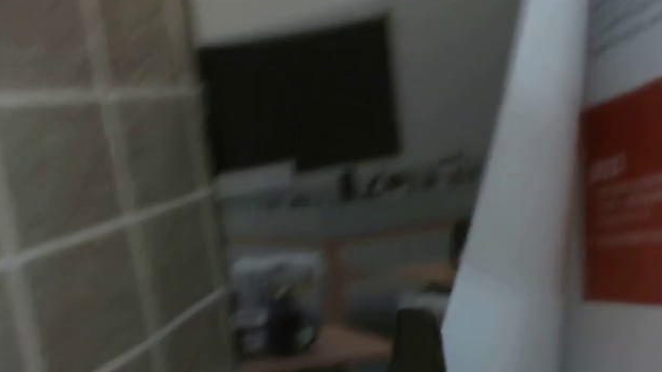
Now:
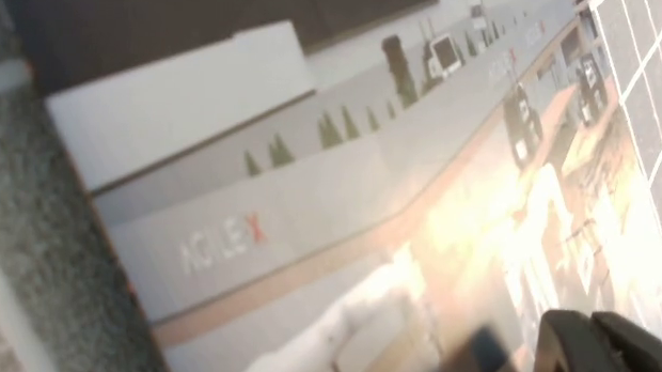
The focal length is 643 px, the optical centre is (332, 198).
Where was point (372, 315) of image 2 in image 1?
[291, 269]
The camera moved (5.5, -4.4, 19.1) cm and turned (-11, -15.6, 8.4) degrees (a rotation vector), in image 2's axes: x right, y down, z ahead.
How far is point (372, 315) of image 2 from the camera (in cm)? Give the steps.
In image 1: (291, 269)
Lens distortion: small
Corrected for the turn = (291, 269) rotated by (11, 15.6, -8.4) degrees = (470, 137)
Disparity in y = 137 - 315 = -178 px
Pixels from centre = 137 - 198 = -61 px
Depth = (focal length · move down - pixels from centre · move ahead) / disparity = (643 · (-4.4) - (-61) · 19.1) / (-178) = (-2829.2 - (-1165.1)) / (-178) = -1664.1 / (-178) = 9.3 cm
